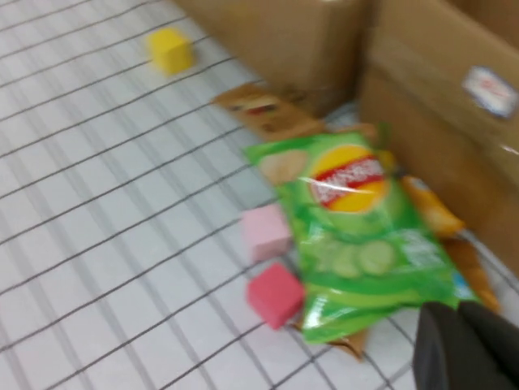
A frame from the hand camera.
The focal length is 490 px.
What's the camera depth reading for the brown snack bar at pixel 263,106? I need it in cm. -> 52.1 cm
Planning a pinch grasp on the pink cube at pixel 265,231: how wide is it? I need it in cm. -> 4.0 cm
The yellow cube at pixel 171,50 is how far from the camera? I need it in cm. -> 53.9 cm
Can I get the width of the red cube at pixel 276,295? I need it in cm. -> 4.5 cm
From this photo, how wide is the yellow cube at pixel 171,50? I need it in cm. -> 5.0 cm
